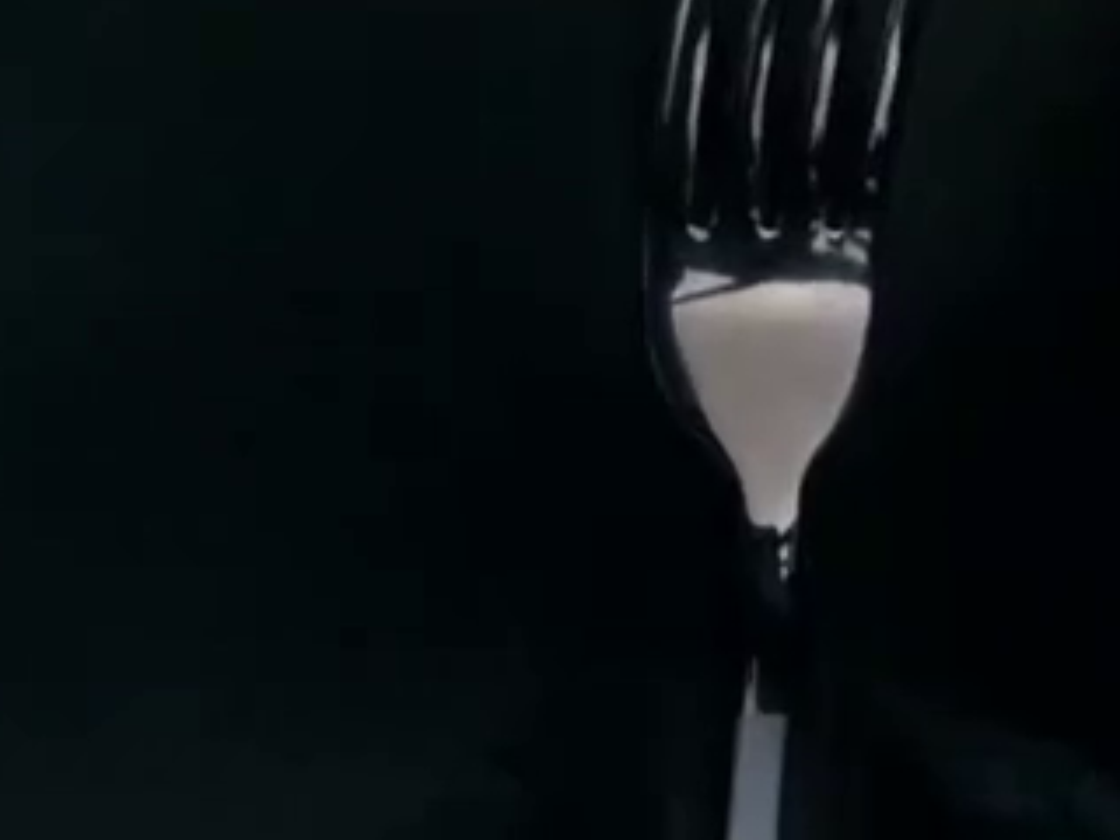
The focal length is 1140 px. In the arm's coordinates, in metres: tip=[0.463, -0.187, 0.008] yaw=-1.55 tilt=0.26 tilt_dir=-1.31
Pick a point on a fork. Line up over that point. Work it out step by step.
Fork: at (775, 103)
Spot straight below the gripper: (757, 675)
Error right in the picture ≈ 0.001 m
Error up in the picture ≈ 0.053 m
Picture right, in the arm's axes = (cos(yaw), sin(yaw)) = (cos(-1.55), sin(-1.55)) = (0.021, -1.000)
Picture up, in the arm's axes = (-sin(yaw), cos(yaw)) = (1.000, 0.021)
Move = error right × picture right + error up × picture up = 0.001 × (0.021, -1.000) + 0.053 × (1.000, 0.021) = (0.053, 0.000) m
New position = tip + move = (0.463, -0.187) + (0.053, 0.000) = (0.516, -0.187) m
Distance to move = √(0.053² + 0.000²) = 0.053 m
Lined up before the move (within 0.02 m)? 0.053 ≥ 0.02, so no
